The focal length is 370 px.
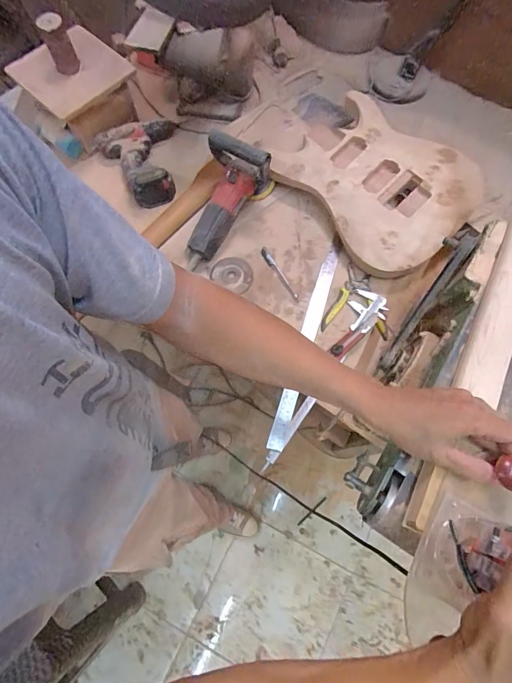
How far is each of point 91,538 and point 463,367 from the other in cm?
44.0

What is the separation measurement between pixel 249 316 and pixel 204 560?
3.747 feet

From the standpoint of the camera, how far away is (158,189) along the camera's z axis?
794 millimetres

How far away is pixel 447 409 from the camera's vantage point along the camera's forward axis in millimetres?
357

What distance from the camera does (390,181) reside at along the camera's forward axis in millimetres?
760

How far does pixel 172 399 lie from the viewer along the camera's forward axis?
2.151 feet

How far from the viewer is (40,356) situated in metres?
0.247

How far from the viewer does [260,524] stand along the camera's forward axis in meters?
1.274

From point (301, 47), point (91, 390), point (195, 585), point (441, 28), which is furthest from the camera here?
point (195, 585)

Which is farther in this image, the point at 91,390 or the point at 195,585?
the point at 195,585

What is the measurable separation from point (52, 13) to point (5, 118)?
709 mm

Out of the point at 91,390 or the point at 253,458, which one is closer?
the point at 91,390

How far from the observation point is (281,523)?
1274mm

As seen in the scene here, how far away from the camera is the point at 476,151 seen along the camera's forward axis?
898mm

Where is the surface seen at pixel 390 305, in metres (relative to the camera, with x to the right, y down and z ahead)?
(0.274, -0.073, 0.755)

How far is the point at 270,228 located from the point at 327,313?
23.9 centimetres

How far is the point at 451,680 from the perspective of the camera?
0.240 metres

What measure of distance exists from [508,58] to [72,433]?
120.4 centimetres

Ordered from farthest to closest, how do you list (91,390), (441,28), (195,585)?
(195,585) > (441,28) > (91,390)

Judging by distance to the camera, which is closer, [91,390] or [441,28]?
[91,390]

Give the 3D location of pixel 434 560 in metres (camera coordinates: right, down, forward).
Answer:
(0.169, 0.207, 0.351)

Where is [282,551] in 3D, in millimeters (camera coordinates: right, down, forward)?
(91, 705, 1249)

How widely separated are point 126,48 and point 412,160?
2.442 ft
